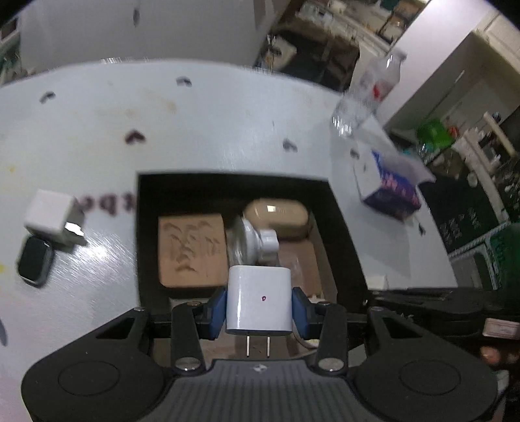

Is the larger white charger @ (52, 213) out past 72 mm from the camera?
Yes.
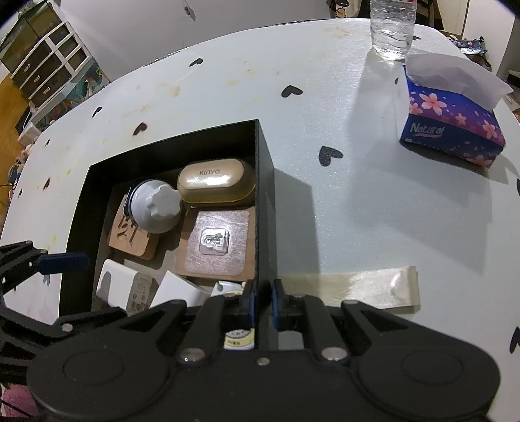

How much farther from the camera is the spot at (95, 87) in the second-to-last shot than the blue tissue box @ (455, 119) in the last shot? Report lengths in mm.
124 mm.
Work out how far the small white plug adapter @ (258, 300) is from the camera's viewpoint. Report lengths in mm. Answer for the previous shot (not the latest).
133 mm.
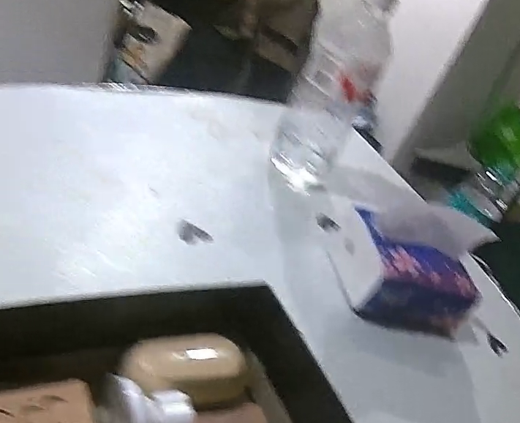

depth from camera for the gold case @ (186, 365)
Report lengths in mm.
281 mm.
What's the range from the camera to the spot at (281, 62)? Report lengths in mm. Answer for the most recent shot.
1291 mm.
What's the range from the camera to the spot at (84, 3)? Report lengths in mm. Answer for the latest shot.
1075 mm.
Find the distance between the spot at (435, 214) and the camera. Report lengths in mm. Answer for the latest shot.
451 mm.
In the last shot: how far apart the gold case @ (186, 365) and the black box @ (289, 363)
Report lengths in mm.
59 mm.
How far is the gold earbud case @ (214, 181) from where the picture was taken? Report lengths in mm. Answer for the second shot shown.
194 mm.
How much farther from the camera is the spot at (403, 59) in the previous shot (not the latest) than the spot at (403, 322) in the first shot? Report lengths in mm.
182 mm.
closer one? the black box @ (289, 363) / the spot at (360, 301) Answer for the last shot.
The black box @ (289, 363).
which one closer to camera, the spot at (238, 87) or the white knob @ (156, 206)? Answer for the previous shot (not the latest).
The white knob @ (156, 206).
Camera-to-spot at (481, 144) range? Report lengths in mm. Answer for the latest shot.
1879 mm.
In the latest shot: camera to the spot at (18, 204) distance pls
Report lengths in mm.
390 mm.
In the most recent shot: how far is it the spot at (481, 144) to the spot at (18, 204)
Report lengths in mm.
1805 mm.
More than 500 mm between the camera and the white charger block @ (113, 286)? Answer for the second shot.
No.
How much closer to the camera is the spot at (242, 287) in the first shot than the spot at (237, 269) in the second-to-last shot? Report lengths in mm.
50 mm.
